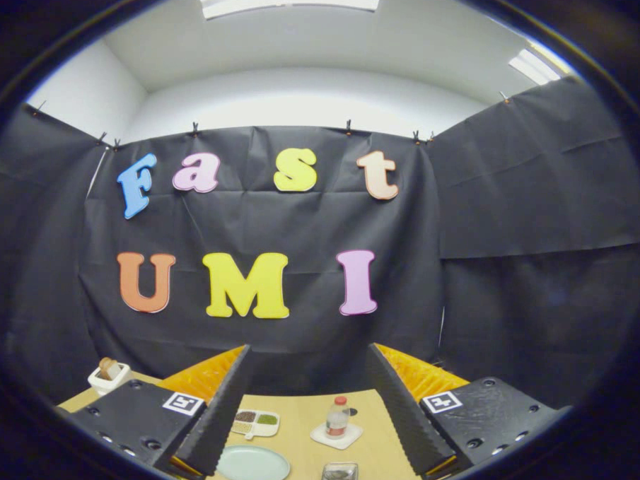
Could you check which is nearer to the camera, point x=373, y=202 or point x=311, y=341?
point x=311, y=341
distance from camera to point x=257, y=325? [centimeters]
81.5
Where along the depth axis is point x=419, y=314, counting from the camera? [centimeters]
88.4
Guess how far point x=290, y=307 is from the lens. [centimeters]
86.0
Is point x=261, y=187 out past 40 cm from the camera?
Yes
